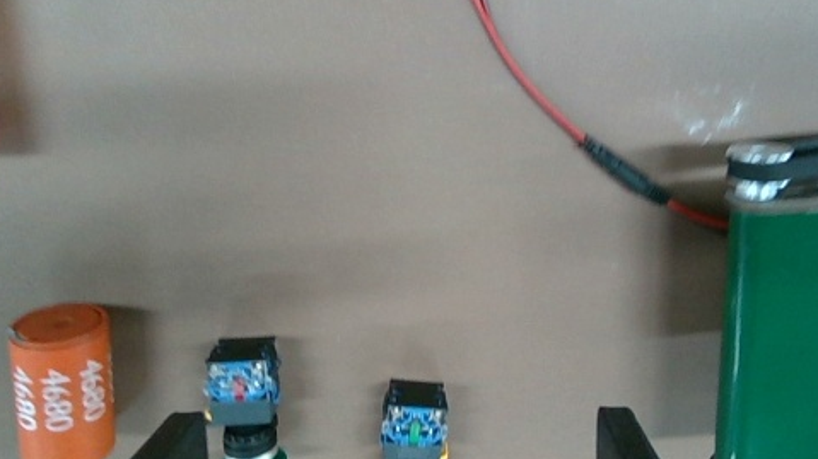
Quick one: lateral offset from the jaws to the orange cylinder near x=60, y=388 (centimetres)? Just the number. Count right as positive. -18.7
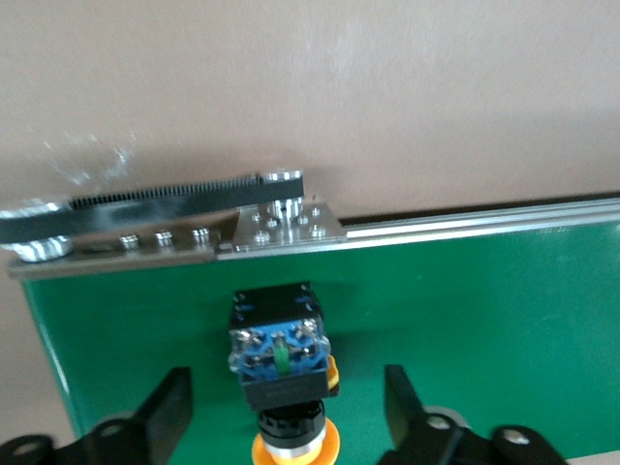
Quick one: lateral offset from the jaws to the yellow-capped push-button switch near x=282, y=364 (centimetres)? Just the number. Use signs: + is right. -0.1
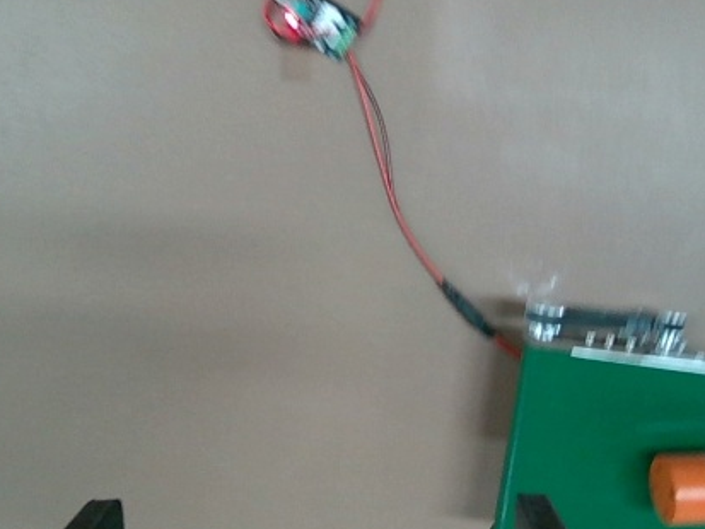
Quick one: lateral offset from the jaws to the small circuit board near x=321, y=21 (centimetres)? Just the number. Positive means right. -2.2
